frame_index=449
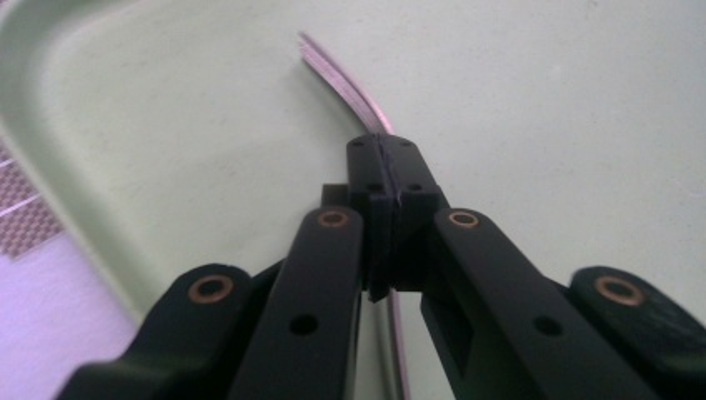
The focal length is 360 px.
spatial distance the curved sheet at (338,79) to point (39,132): 9.0 centimeters
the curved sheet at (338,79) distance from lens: 12.6 centimeters
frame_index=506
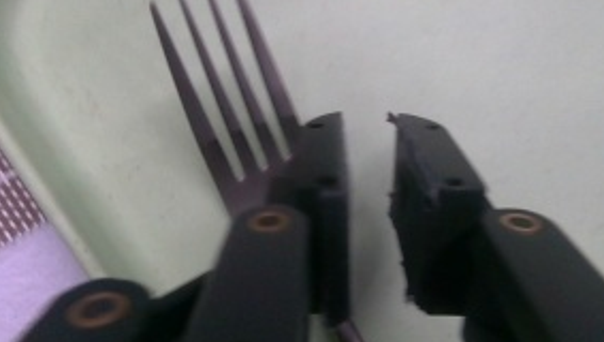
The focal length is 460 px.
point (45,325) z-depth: 6.2 centimeters
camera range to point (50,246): 10.6 centimeters
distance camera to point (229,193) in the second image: 10.9 centimeters
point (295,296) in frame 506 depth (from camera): 6.2 centimeters
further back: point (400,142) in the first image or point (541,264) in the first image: point (541,264) in the first image
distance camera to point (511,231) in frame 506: 7.2 centimeters
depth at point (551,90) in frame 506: 12.4 centimeters
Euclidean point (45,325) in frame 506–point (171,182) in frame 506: 5.0 centimeters
